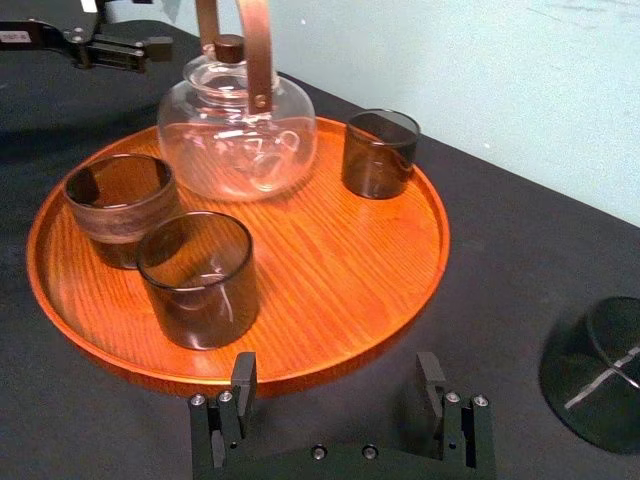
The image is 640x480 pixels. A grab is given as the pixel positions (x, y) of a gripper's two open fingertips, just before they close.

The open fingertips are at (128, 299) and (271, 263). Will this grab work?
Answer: Yes

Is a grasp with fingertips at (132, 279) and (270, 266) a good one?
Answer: Yes

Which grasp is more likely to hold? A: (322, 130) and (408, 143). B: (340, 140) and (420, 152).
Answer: B

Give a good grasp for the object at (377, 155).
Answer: [[332, 148], [425, 161]]

